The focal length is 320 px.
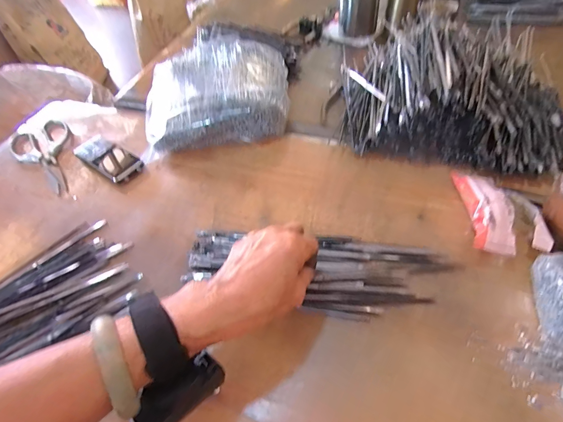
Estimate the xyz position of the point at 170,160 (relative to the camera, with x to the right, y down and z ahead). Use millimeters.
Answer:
(-175, -79, 509)

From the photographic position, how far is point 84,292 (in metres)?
0.376

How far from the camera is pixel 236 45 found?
22.09 inches

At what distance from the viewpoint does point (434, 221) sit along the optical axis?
1.297 feet

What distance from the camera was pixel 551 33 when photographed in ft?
2.115

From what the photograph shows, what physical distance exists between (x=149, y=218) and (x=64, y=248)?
110 millimetres

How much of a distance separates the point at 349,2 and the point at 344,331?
62.6 cm

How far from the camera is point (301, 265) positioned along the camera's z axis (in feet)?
0.918

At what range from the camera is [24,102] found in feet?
2.548

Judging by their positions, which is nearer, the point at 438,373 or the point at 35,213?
the point at 438,373

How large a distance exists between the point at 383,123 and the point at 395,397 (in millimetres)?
323

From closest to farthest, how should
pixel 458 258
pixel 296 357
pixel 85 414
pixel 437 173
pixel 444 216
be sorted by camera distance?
pixel 85 414, pixel 296 357, pixel 458 258, pixel 444 216, pixel 437 173

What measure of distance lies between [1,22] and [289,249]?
1.920m

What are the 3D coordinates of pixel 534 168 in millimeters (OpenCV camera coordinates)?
(310, -52, 397)

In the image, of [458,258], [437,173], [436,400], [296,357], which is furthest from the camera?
[437,173]

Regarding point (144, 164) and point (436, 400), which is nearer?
point (436, 400)

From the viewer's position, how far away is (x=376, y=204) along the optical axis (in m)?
0.418

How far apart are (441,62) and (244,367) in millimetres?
427

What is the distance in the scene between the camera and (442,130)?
40.8cm

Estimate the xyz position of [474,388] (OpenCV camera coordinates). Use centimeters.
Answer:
(16.8, 15.5, 28.1)

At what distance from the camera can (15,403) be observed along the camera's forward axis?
0.584 feet

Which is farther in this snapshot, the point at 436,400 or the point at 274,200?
the point at 274,200

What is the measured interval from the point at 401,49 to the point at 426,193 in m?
0.228
